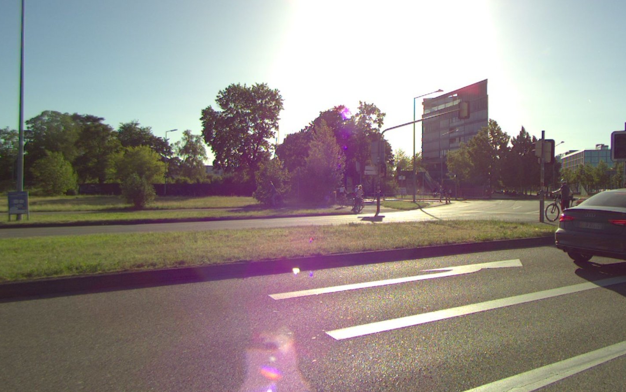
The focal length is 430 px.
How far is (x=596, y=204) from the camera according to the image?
6.73 m

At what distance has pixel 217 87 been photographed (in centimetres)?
7834

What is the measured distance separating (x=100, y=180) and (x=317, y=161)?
190 ft

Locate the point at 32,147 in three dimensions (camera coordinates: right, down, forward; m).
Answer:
(-51.14, -8.52, 80.44)

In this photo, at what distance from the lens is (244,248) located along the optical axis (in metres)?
7.80

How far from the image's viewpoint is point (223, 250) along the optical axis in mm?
7507

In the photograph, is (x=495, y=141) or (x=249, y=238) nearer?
(x=249, y=238)

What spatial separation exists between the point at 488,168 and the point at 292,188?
157 feet

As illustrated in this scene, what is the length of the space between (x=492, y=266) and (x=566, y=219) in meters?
1.39

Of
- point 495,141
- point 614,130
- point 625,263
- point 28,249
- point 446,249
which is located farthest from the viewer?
point 495,141

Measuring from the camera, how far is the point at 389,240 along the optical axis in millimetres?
8865

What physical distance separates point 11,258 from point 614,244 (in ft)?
30.0

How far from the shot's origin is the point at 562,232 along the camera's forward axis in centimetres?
691

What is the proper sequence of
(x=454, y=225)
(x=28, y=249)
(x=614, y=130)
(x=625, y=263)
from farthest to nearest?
(x=614, y=130)
(x=454, y=225)
(x=28, y=249)
(x=625, y=263)

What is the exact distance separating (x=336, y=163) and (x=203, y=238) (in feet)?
108

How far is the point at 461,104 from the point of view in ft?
77.8

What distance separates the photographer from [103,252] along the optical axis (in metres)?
7.26

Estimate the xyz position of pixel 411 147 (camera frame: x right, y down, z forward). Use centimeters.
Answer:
(925, -438, 3962)

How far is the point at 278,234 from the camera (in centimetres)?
1019

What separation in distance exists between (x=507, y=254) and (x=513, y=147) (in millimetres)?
76796

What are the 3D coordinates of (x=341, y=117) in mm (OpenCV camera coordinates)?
(4852, -12856, 73005)

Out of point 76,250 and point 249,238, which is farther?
point 249,238

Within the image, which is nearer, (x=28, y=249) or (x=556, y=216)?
(x=556, y=216)
